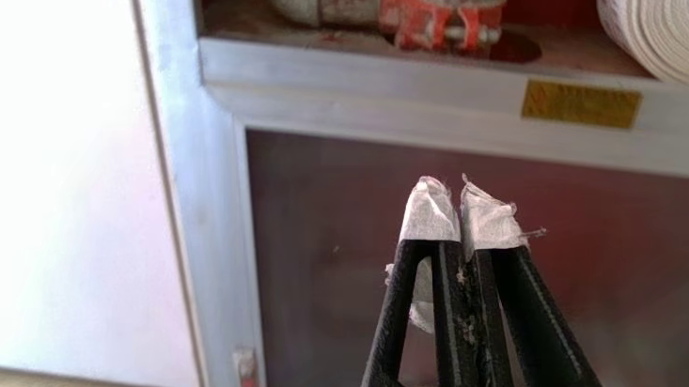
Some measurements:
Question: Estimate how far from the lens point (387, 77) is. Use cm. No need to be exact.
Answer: 47 cm.

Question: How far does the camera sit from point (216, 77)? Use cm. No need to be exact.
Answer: It's roughly 50 cm from the lens.

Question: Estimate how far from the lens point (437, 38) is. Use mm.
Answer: 482 mm.

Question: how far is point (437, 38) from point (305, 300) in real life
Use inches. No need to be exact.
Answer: That's roughly 12 in.

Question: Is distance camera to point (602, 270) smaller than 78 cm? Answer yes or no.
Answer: yes

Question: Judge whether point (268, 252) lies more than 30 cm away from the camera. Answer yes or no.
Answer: yes

